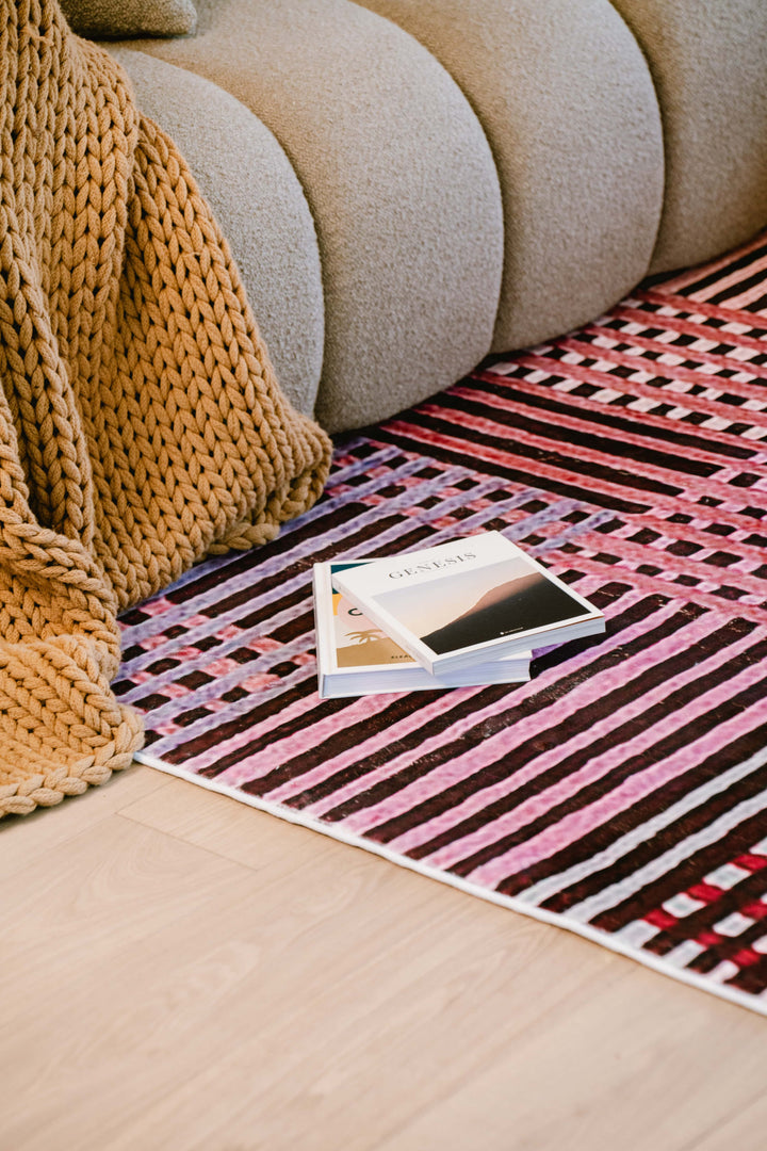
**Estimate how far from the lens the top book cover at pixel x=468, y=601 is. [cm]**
approx. 210.2 cm

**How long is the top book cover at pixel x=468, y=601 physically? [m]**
approx. 0.270 m

